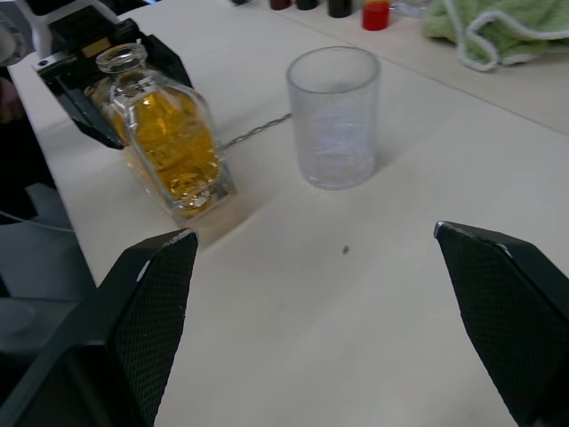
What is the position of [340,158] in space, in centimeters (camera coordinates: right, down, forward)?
(4.3, -3.9, 27.1)

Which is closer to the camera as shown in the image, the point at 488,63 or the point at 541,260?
the point at 541,260

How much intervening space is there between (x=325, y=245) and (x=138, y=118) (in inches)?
6.06

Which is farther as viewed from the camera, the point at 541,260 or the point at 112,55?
the point at 112,55

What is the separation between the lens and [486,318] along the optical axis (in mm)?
79

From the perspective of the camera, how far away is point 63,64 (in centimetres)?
22.6

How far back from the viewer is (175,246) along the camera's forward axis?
8.6 cm

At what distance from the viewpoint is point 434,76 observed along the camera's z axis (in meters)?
0.385

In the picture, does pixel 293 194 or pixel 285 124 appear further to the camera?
pixel 285 124

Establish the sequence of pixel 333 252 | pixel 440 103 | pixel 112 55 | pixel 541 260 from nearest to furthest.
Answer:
pixel 541 260 → pixel 112 55 → pixel 333 252 → pixel 440 103

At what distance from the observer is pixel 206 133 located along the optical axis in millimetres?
231

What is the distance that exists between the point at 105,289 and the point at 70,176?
0.348 m

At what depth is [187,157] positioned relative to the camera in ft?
0.748

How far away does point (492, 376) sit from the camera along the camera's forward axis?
0.077 meters

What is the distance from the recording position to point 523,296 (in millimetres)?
66

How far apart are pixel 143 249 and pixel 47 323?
44.1 centimetres

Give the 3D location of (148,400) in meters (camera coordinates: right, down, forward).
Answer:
(-0.026, 0.037, 0.066)

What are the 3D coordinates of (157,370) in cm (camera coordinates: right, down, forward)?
(-2.6, 3.3, 7.2)

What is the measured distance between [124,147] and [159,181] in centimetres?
3.1

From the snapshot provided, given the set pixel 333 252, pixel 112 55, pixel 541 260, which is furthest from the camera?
pixel 333 252

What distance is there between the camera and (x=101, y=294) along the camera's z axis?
63 mm

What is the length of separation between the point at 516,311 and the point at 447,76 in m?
0.380

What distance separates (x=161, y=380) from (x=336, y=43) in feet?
1.584
